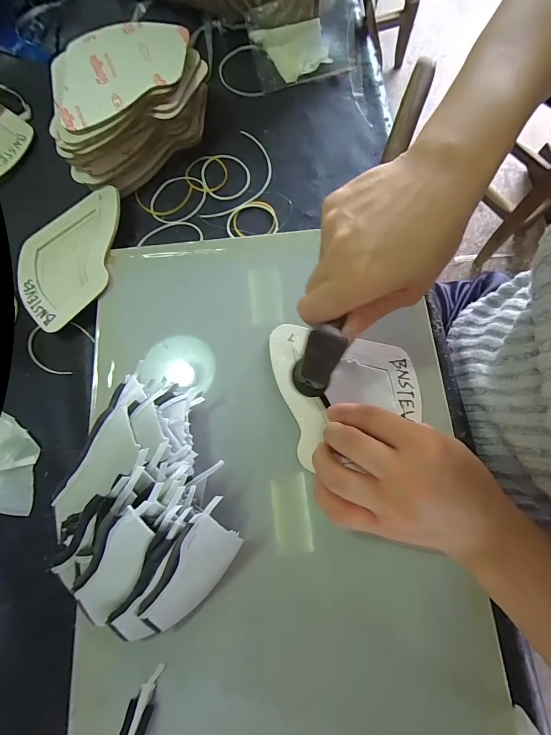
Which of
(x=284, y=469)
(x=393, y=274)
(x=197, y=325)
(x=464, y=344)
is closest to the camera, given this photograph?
(x=393, y=274)

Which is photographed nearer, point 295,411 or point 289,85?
point 295,411

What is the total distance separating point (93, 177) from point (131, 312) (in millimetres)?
153

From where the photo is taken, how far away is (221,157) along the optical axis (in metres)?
0.36

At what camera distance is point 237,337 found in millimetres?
283

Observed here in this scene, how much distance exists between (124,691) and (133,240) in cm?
36.7

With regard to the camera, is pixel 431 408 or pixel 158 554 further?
pixel 431 408

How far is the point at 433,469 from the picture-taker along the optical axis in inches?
7.53

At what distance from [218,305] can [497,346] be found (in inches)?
9.37

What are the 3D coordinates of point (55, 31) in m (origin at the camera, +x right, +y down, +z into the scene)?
(-0.260, -0.396, 0.391)

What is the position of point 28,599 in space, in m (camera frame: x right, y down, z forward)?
(-0.196, 0.185, 0.264)

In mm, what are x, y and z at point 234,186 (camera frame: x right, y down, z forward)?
(-43, -190, 349)

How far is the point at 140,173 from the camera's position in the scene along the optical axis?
0.34 metres

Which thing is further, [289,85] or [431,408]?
[289,85]

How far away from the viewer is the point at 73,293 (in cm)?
30.3

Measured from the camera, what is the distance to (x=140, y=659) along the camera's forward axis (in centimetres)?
22.7

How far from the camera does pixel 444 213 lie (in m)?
0.18

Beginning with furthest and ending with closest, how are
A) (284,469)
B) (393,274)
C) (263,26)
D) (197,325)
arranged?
(263,26) > (197,325) > (284,469) > (393,274)

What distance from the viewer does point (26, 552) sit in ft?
0.89

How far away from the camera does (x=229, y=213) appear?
0.34 metres

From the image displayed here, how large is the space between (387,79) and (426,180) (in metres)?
1.69

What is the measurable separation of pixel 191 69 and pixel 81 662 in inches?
19.98

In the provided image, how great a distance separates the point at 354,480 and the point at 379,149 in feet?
1.13
